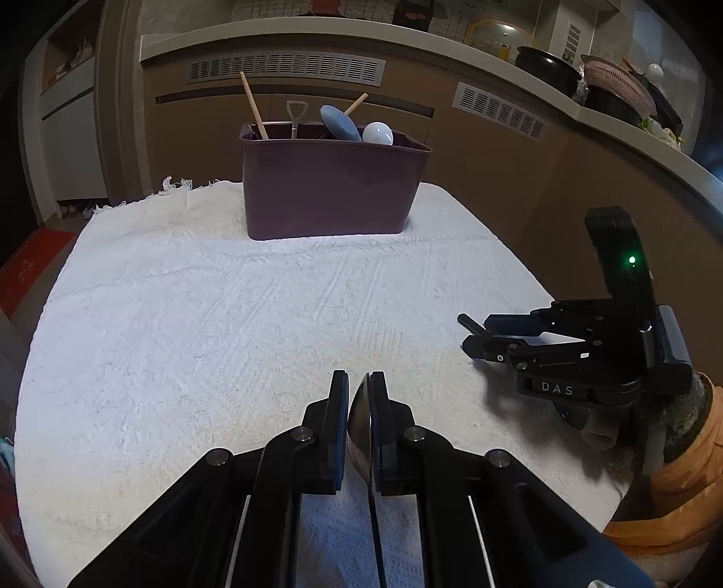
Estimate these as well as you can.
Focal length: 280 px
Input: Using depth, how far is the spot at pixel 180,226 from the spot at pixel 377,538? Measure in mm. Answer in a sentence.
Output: The actual distance between the spot at pixel 180,226 and the spot at pixel 377,538 is close to 334 millimetres.
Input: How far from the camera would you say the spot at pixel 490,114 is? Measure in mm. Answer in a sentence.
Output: Looking through the camera, the spot at pixel 490,114 is about 553 millimetres away.
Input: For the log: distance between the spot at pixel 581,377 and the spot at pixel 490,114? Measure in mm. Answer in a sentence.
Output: Taking depth into account, the spot at pixel 581,377 and the spot at pixel 490,114 are 750 millimetres apart.
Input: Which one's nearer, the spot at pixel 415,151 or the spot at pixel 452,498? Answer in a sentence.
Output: Of the two, the spot at pixel 415,151 and the spot at pixel 452,498, the one nearest the camera is the spot at pixel 452,498.
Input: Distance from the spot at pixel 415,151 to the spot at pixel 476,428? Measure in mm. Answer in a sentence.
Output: The real-world distance between the spot at pixel 476,428 and the spot at pixel 415,151 is approximately 247 millimetres.
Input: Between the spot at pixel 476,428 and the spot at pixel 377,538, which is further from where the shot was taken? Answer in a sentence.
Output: In terms of distance to the camera, between the spot at pixel 377,538 and the spot at pixel 476,428 the larger belongs to the spot at pixel 476,428.
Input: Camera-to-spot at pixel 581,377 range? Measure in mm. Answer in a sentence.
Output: Measured from the camera, the spot at pixel 581,377 is 110 millimetres away.
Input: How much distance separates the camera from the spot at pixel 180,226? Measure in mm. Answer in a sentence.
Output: The camera is separated from the spot at pixel 180,226 by 256 millimetres.
